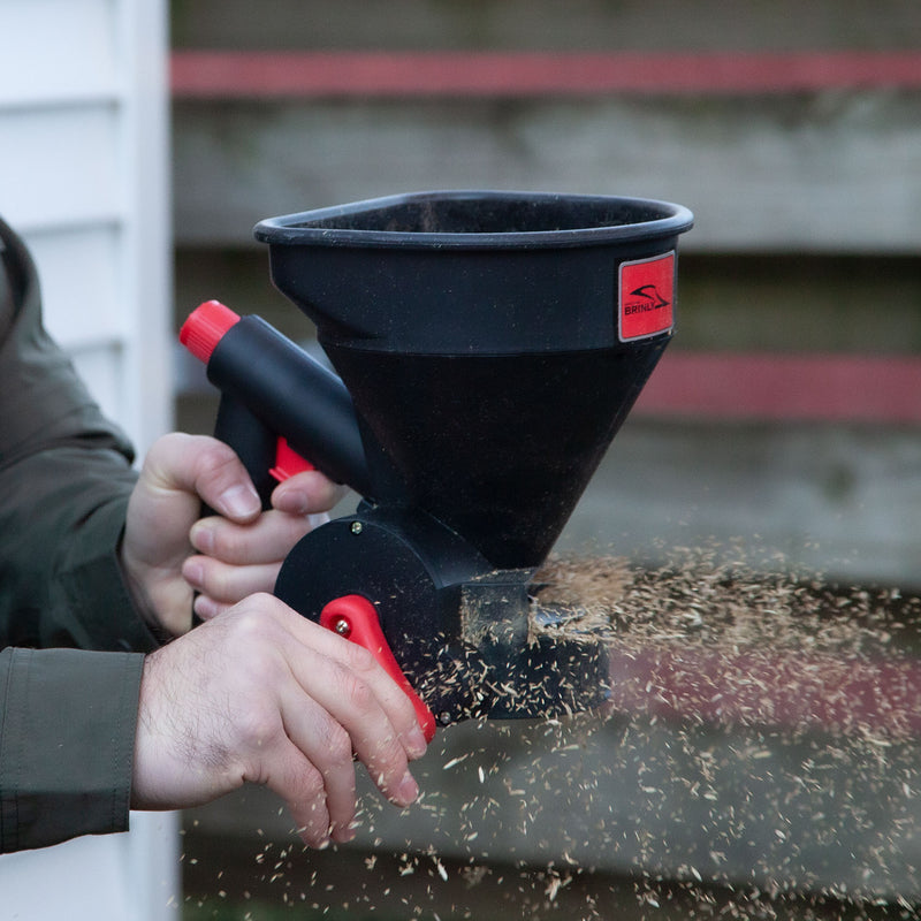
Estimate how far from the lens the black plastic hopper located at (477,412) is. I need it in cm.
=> 91.2 centimeters
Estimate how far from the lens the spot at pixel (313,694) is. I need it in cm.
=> 92.3 centimeters
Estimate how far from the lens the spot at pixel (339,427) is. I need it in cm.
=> 102.7 centimeters
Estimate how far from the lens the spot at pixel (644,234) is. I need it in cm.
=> 89.0 centimeters
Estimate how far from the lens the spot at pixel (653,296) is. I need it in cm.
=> 91.1 centimeters
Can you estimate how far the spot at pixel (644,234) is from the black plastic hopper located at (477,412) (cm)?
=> 11.7 centimeters
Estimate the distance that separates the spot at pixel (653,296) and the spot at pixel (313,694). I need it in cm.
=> 25.5 centimeters
